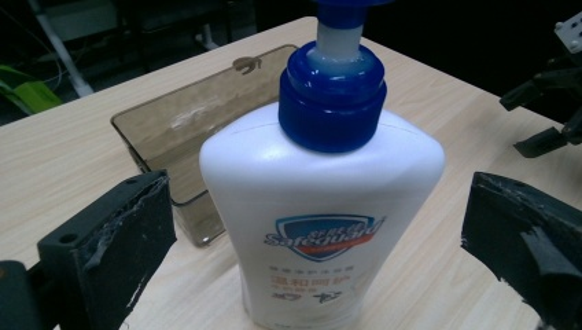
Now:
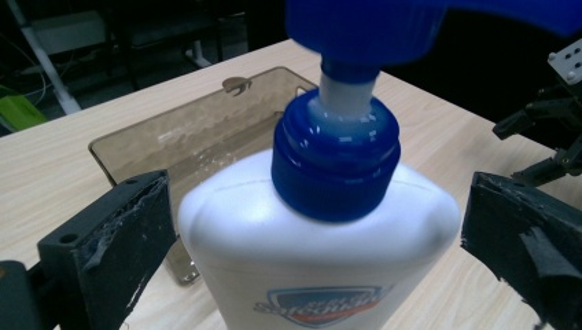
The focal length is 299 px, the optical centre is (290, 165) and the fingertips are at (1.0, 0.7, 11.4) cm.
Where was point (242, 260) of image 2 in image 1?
[255, 190]
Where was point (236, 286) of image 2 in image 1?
[250, 218]
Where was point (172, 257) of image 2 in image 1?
[191, 222]
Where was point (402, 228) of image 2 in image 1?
[392, 163]
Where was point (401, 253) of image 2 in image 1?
[391, 183]
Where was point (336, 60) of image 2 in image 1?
[329, 7]
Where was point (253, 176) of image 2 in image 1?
[263, 121]
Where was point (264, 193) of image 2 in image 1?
[272, 133]
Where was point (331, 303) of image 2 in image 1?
[330, 232]
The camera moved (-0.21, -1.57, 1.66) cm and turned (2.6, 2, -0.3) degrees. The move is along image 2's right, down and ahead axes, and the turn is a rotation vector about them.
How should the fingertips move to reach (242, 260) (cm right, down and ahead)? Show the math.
In image 1: (255, 190)
Lens distortion: small
Without the rotation = (255, 190) rotated by (-2.6, -2, 0.3) degrees = (244, 204)
Disparity in y = 204 − 260 = -56 px
Pixels from centre = 204 − 165 = 39 px
Depth = (focal length × move down − pixels from centre × move ahead) / disparity = (299 × (-1.57) − 39 × 1.66) / (-56) = (-469.43 − 64.74) / (-56) = -534.17 / (-56) = 9.5 cm
Right of the camera = (x − centre x) × depth / focal length = (242 − 290) × 9.5 / 299 = -1.5 cm
Down from the camera = (y − centre y) × depth / focal length = (260 − 165) × 9.5 / 299 = 3.0 cm
From the fingertips = (right, down, depth) − fingertips = (-1.5, 3.0, 9.5) − (1.0, 0.7, 11.4) = (-2.5, 2.3, -1.9) cm
Between the fingers? maybe
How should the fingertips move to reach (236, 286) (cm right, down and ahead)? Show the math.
In image 1: (250, 218)
Lens distortion: small
Without the rotation = (250, 218) rotated by (-2.6, -2, 0.3) degrees = (239, 232)
Disparity in y = 232 − 286 = -54 px
Pixels from centre = 232 − 165 = 67 px
Depth = (focal length × move down − pixels from centre × move ahead) / disparity = (299 × (-1.57) − 67 × 1.66) / (-54) = (-469.43 − 111.22) / (-54) = -580.65 / (-54) = 10.8 cm
Right of the camera = (x − centre x) × depth / focal length = (236 − 290) × 10.8 / 299 = -2.0 cm
Down from the camera = (y − centre y) × depth / focal length = (286 − 165) × 10.8 / 299 = 4.4 cm
From the fingertips = (right, down, depth) − fingertips = (-2.0, 4.4, 10.8) − (1.0, 0.7, 11.4) = (-3.0, 3.7, -0.6) cm
Between the fingers? no
